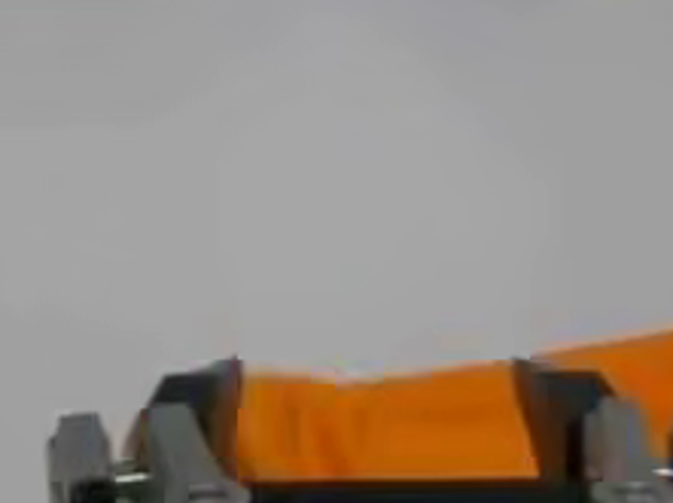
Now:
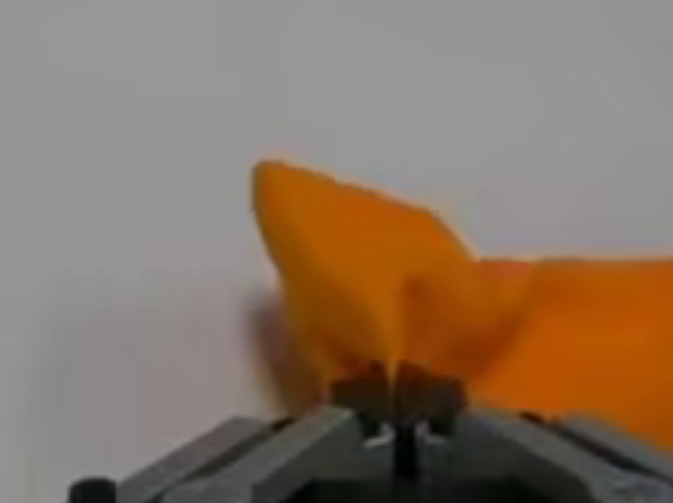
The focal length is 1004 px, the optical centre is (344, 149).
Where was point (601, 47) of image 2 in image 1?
[386, 101]
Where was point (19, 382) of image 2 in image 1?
out of view
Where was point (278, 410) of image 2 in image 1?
out of view
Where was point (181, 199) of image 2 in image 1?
out of view
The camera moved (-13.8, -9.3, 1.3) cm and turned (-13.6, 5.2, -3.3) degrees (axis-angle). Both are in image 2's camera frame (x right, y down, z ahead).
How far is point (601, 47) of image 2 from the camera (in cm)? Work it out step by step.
Same point in image 1: (386, 101)
Lens distortion: small
Without the rotation = (386, 101) rotated by (13.6, -5.2, 3.3) degrees = (304, -145)
Shift in x = 304 − 601 = -297 px
Pixels from centre = 304 − 344 = -40 px
Depth = (focal length × move right − pixels from centre × move ahead) ÷ shift = (1004 × (-13.8) − (-40) × 1.3) ÷ (-297) = (-13855.2 − (-52)) ÷ (-297) = -13803.2 ÷ (-297) = 46.5 cm
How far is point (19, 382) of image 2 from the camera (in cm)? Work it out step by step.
Same point in image 1: out of view, so can't triangulate
Estimated depth ≈ 27.1 cm
